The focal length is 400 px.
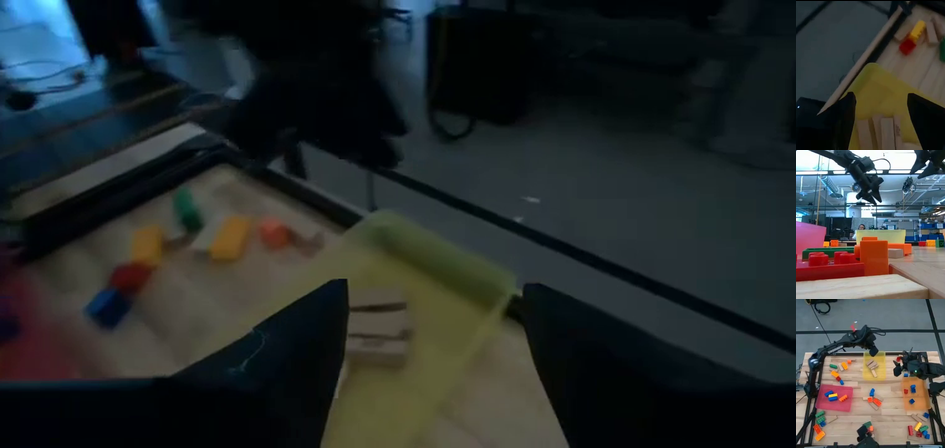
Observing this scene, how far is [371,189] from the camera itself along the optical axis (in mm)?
2024

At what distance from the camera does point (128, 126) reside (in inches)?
102.35

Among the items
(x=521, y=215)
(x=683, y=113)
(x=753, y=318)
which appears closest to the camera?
(x=753, y=318)

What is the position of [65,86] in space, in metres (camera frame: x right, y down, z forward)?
(-2.615, -1.086, 3.114)

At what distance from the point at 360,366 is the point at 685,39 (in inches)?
119.73

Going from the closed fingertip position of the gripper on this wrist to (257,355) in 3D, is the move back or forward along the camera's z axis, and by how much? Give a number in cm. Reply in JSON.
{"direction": "back", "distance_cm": 4.5}

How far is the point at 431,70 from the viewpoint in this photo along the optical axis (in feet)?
8.431

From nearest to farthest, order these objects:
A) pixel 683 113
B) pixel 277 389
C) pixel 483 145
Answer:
1. pixel 277 389
2. pixel 483 145
3. pixel 683 113

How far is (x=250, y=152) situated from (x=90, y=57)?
14.089ft

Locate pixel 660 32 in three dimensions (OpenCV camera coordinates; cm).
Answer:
(164.7, -123.0, 254.8)

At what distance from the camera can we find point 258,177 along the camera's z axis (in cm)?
64.8

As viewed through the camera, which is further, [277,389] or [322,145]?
[322,145]

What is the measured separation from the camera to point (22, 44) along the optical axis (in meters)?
3.498

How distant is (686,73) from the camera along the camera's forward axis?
2.701 metres

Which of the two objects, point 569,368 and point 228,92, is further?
point 228,92

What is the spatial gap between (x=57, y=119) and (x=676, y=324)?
366.8 centimetres

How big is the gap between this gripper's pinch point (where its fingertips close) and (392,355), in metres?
0.299

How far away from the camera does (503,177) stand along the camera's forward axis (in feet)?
6.868

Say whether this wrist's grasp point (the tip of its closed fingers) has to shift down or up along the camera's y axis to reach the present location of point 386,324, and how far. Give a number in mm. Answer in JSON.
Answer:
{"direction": "down", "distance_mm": 81}

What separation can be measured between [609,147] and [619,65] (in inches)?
36.51

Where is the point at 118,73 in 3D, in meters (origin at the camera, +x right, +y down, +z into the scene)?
(-2.340, -1.258, 3.286)

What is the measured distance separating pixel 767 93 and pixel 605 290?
215.2cm

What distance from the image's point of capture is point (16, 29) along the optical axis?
3633mm

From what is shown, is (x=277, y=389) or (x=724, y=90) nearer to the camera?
(x=277, y=389)

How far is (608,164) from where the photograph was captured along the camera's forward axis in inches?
85.04

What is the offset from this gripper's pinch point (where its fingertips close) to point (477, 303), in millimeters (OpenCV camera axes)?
(75, 69, 340)

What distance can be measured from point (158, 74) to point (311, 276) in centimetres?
361.3
